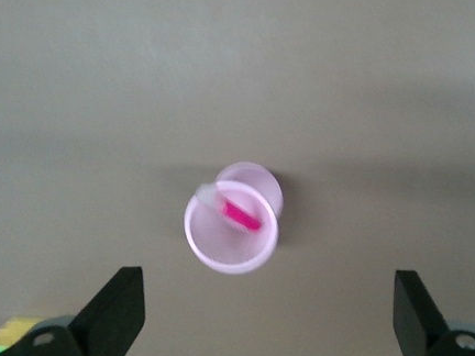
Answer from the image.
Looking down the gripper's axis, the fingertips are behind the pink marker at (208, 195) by 0.235 meters.
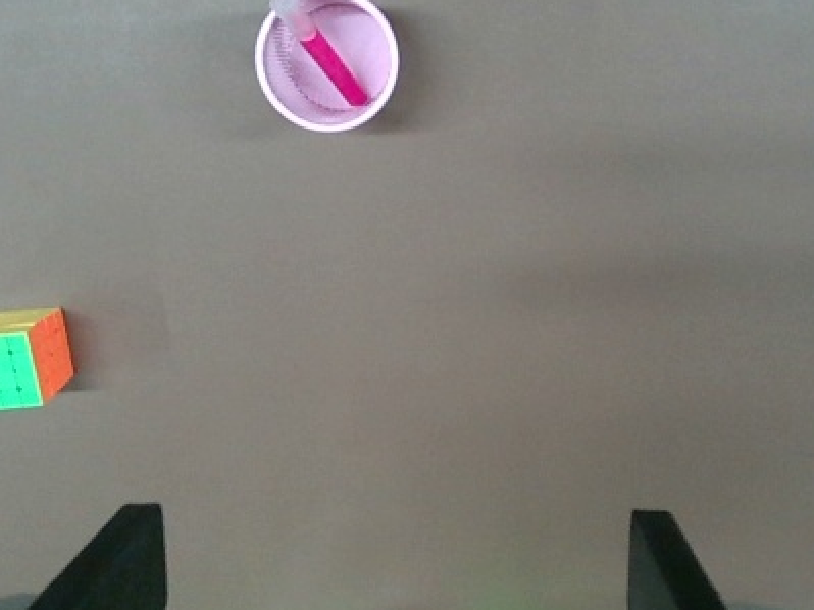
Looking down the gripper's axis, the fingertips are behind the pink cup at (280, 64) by 0.402 meters.
